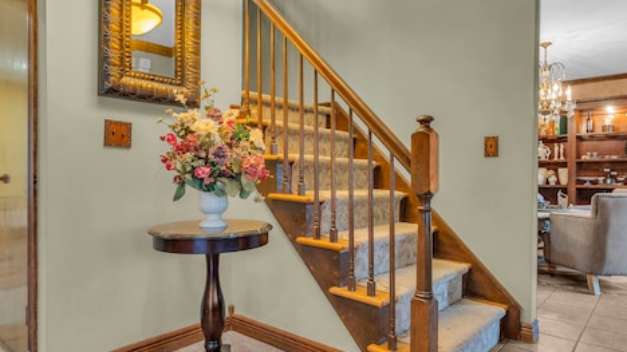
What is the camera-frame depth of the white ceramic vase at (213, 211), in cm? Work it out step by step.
Opposite edges: (213, 192), (213, 232)
Physical span across the view: about 18.3 cm
Span in the image = 232 - 192 = 40 px
Focal length: about 410 px
Depth = focal length * physical span / span in the image = 410 * 18.3 / 40 = 187.6 cm
